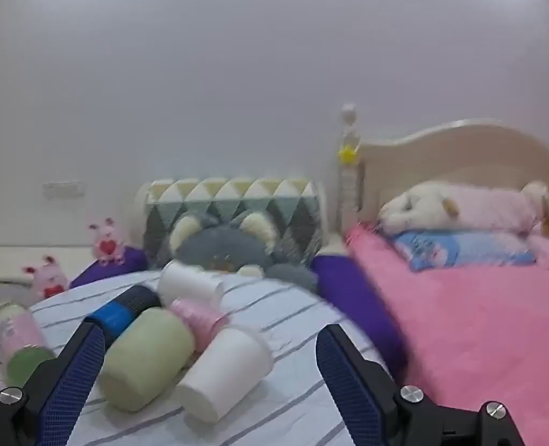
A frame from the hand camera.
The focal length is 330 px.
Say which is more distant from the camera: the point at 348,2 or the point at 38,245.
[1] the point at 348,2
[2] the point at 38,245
[2]
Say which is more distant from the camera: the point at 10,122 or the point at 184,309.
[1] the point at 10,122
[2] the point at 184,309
[1]
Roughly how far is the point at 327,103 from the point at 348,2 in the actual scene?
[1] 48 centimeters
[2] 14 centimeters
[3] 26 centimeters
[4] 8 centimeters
[1]
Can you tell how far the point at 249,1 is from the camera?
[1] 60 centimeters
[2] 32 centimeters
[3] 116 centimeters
[3]
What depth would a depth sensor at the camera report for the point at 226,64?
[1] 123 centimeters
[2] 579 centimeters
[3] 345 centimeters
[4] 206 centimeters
[1]
